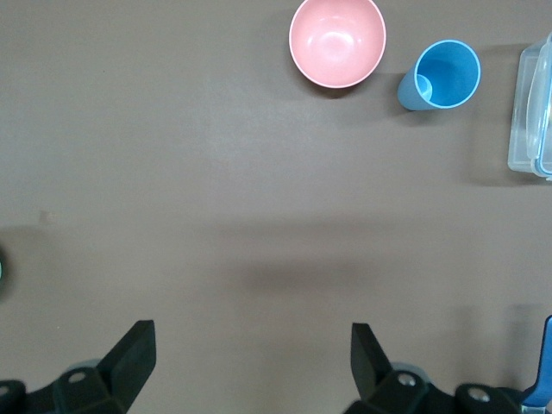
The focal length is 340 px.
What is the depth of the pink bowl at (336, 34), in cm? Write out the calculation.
Real size ≈ 13.4 cm
Opposite edges: (290, 43), (385, 43)
Size in the image = 385 - 290 = 95 px
Depth = focal length · real size / size in the image = 340 · 13.4 / 95 = 48.0 cm
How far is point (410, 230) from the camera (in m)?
0.55
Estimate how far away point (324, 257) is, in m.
0.56
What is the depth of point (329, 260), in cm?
56.1
